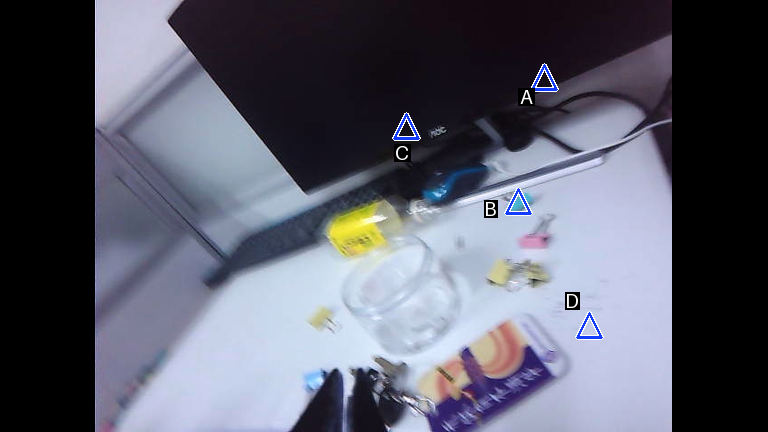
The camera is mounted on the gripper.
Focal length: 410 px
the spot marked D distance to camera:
0.305 meters
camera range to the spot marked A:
0.461 meters
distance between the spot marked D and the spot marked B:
0.180 meters
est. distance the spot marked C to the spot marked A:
0.180 meters
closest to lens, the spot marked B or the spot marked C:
The spot marked B
